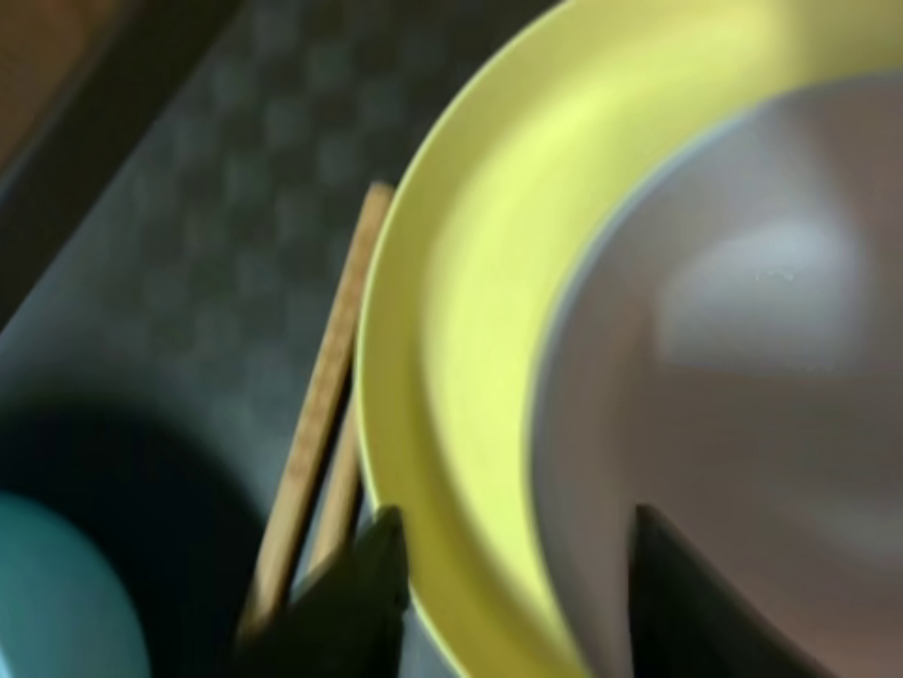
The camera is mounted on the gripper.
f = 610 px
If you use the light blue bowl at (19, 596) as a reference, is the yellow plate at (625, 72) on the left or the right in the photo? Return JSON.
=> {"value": "right"}
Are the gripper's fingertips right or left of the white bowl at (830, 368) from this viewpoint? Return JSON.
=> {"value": "left"}
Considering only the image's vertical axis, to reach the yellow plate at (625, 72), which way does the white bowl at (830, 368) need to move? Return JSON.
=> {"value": "up"}
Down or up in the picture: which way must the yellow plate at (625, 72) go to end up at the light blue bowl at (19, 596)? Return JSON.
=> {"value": "down"}
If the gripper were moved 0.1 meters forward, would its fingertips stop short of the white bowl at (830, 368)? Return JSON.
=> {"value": false}
